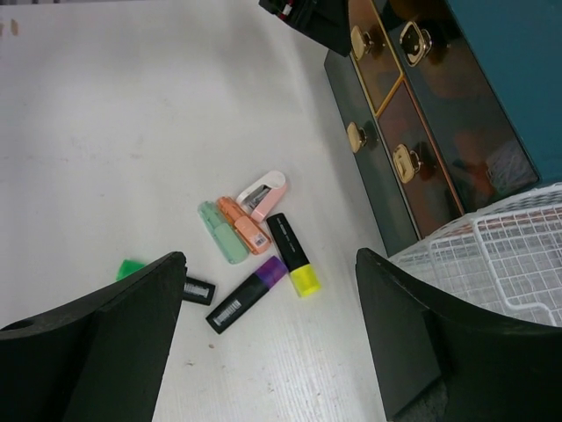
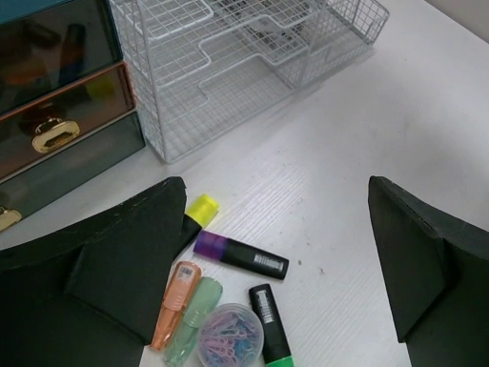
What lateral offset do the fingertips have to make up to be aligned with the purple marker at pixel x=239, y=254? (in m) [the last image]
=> 0.047 m left.
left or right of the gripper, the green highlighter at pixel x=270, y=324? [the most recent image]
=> Left.
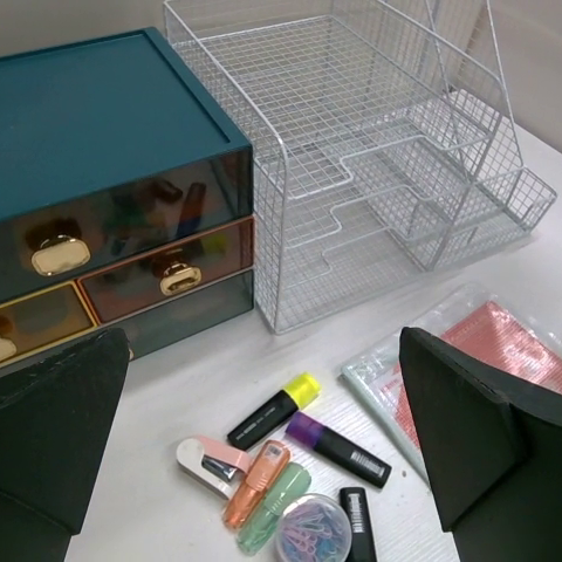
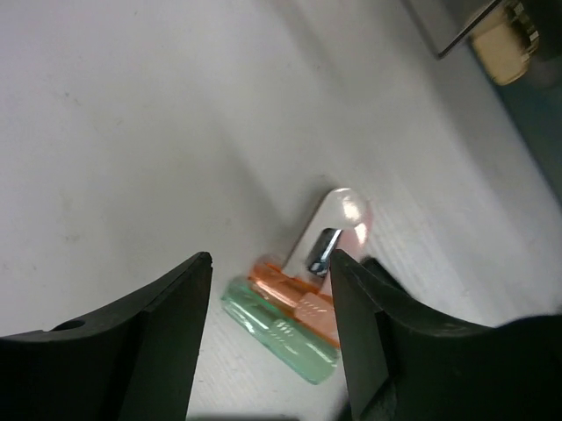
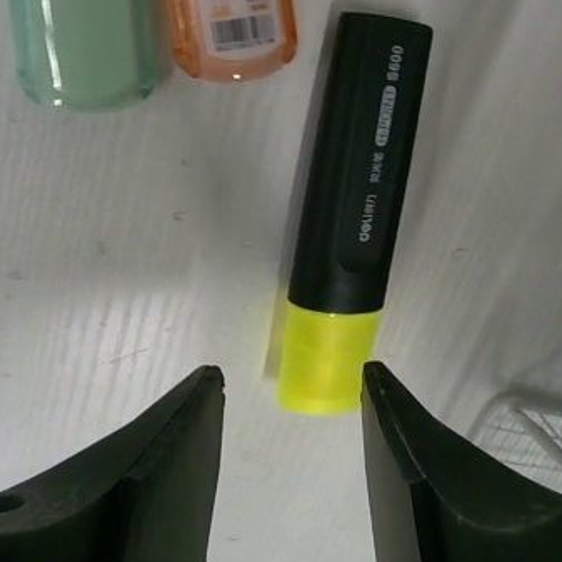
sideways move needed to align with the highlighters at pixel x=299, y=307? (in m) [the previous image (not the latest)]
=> 0.015 m right.
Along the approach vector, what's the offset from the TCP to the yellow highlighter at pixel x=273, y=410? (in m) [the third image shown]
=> 0.110 m.
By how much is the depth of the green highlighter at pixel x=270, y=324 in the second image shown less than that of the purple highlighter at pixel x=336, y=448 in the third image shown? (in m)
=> 0.060 m.
